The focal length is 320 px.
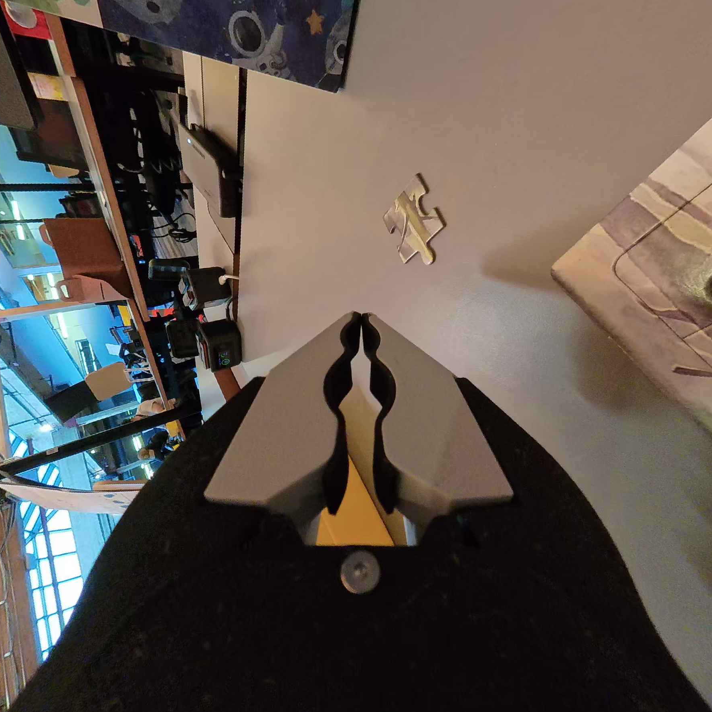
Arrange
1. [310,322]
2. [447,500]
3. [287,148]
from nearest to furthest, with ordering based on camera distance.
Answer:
1. [447,500]
2. [287,148]
3. [310,322]

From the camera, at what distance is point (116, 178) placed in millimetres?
1558

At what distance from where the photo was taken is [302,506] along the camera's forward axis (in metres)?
0.068

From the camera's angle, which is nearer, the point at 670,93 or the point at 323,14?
the point at 670,93

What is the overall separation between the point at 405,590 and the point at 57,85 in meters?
2.221

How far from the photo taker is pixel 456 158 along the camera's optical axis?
14.2 centimetres

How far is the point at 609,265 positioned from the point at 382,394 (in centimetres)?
9.0

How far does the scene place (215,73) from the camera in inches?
12.51

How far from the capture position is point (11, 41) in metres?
0.164

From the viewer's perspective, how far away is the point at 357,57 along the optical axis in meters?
0.170

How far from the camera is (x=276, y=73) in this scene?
17.1 cm

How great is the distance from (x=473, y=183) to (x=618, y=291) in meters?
0.073

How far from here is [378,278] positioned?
0.683 feet

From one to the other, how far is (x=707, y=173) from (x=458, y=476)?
10.7 centimetres

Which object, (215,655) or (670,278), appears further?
(670,278)

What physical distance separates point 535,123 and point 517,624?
0.478ft

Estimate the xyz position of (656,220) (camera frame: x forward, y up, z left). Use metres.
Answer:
(0.095, 0.041, -0.092)

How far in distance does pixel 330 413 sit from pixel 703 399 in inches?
4.56

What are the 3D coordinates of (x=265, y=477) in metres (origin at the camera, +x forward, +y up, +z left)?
(0.069, -0.026, 0.019)

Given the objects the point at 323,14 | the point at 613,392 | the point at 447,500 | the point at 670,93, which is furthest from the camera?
the point at 323,14

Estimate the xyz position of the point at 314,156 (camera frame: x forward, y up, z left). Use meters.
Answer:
(0.226, 0.139, 0.028)

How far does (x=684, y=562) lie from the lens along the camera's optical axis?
114mm

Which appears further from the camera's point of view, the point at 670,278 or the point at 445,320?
the point at 445,320
